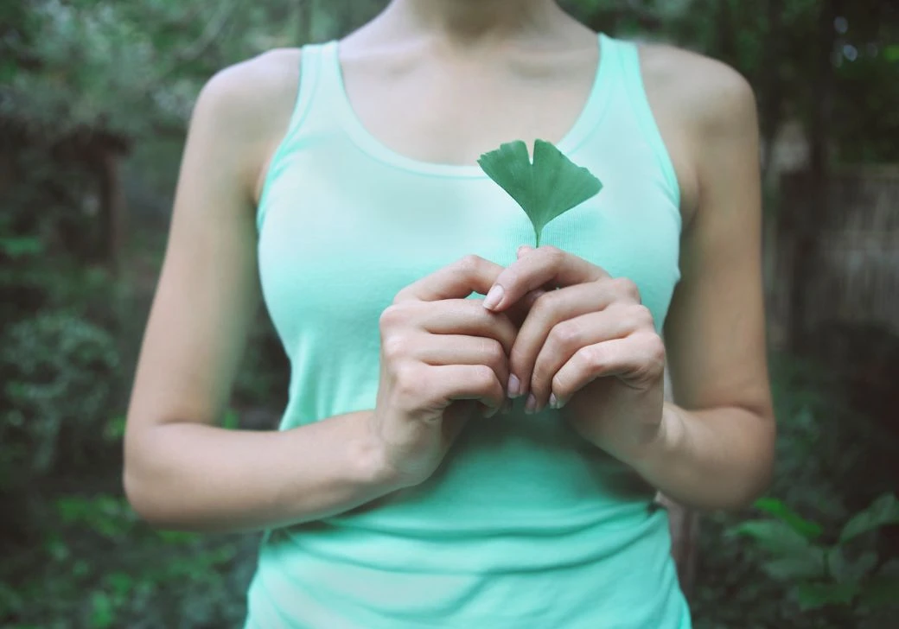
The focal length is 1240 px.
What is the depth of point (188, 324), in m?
0.792
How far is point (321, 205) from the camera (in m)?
0.761
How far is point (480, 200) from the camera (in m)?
0.750
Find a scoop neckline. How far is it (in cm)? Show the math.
Location: (470, 170)
Opposite edges: (346, 130), (602, 108)
Apparent span = √((602 - 346)² + (130 - 108)²) = 257 px
True span ≈ 16.0 cm
Distance = focal length × true span / apparent span = 1240 × 16.0 / 257 = 77.2 cm
